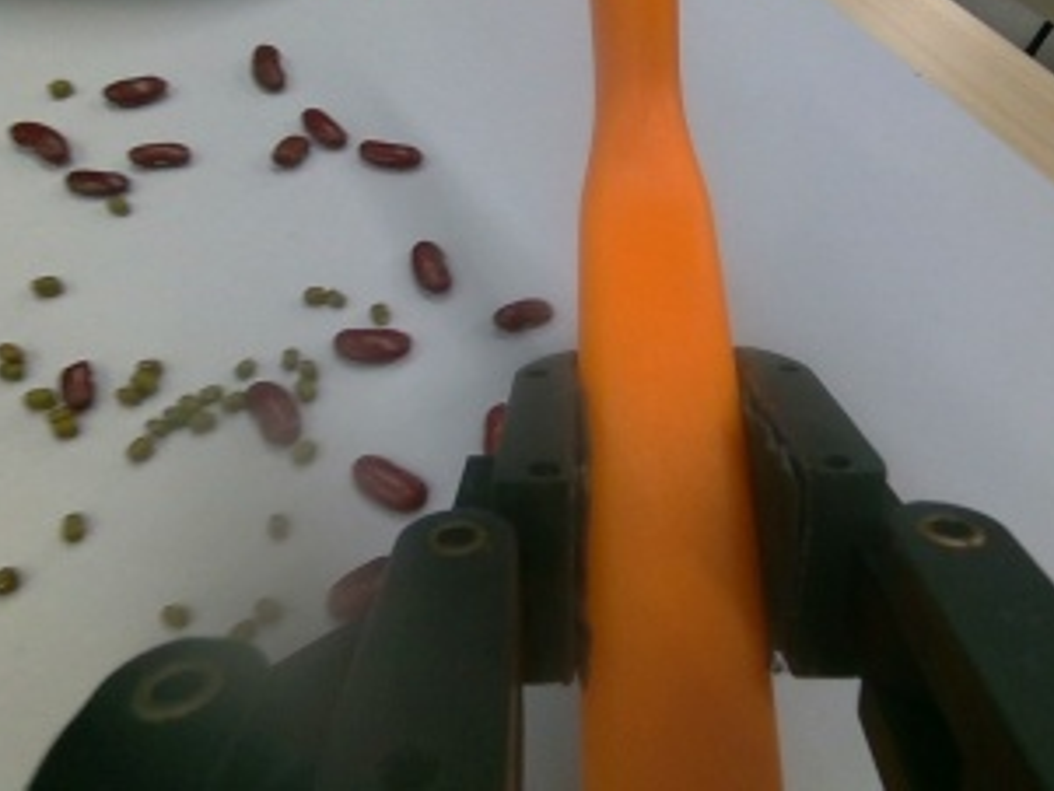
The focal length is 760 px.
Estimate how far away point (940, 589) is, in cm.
6.1
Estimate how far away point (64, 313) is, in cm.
16.9
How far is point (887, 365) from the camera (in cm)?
19.9
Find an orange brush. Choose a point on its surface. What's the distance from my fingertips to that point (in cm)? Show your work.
Where the fingertips would meet: at (646, 413), depth ~ 11.2 cm
Orange brush: at (653, 407), depth ~ 8.9 cm
Forward = object depth - fingertip depth = 8.9 - 11.2 = -2.3 cm
Right of the fingertips ~ -0.1 cm
Down from the fingertips ~ -0.2 cm
Total distance = sqrt(forward**2 + right**2 + down**2) = sqrt((-2.3)**2 + (-0.1)**2 + (-0.2)**2) = 2.3 cm
